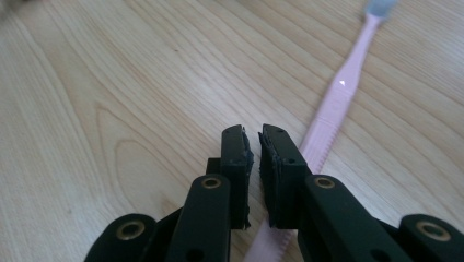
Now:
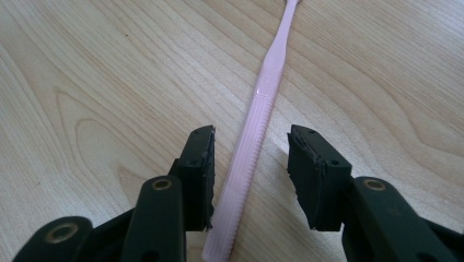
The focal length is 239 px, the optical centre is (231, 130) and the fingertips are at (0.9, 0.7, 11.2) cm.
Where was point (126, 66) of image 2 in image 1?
[174, 82]
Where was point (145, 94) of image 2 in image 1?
[195, 115]
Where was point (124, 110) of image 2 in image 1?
[170, 132]
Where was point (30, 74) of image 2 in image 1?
[71, 88]
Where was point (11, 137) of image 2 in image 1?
[45, 154]
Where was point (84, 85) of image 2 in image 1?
[128, 102]
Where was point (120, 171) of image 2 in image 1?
[165, 205]
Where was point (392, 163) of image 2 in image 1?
out of view
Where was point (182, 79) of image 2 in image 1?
[238, 100]
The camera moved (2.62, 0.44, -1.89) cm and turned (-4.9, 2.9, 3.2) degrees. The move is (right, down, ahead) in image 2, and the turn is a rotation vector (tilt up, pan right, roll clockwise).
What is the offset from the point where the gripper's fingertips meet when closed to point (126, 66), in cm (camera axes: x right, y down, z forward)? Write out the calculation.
Same point in image 1: (174, 82)
Lens distortion: small
Without the rotation = (174, 82) rotated by (4.9, -2.9, -3.2) degrees = (156, 63)
Parallax in x = 156 - 126 = 30 px
Pixels from centre = 156 - 231 = -75 px
Depth = (focal length · move right - pixels from centre · move ahead) / parallax = (239 · 2.62 - (-75) · (-1.89)) / 30 = (626.18 - 141.75) / 30 = 484.43 / 30 = 16.1 cm
Right of the camera = (x - centre x) · depth / focal length = (126 - 231) · 16.1 / 239 = -7.1 cm
Down from the camera = (y - centre y) · depth / focal length = (66 - 130) · 16.1 / 239 = -4.3 cm
Offset = (right, down, depth) - fingertips = (-7.1, -4.3, 16.1) - (0.9, 0.7, 11.2) = (-8.0, -5.0, 4.9) cm
Would the fingertips close on that exact spot? no
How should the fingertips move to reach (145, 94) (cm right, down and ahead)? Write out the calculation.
Same point in image 1: (195, 115)
Lens distortion: small
Without the rotation = (195, 115) rotated by (4.9, -2.9, -3.2) degrees = (181, 97)
Parallax in x = 181 - 145 = 36 px
Pixels from centre = 181 - 231 = -50 px
Depth = (focal length · move right - pixels from centre · move ahead) / parallax = (239 · 2.62 - (-50) · (-1.89)) / 36 = (626.18 - 94.5) / 36 = 531.68 / 36 = 14.8 cm
Right of the camera = (x - centre x) · depth / focal length = (145 - 231) · 14.8 / 239 = -5.3 cm
Down from the camera = (y - centre y) · depth / focal length = (94 - 130) · 14.8 / 239 = -2.2 cm
Offset = (right, down, depth) - fingertips = (-5.3, -2.2, 14.8) - (0.9, 0.7, 11.2) = (-6.2, -2.9, 3.6) cm
Would the fingertips close on that exact spot? no
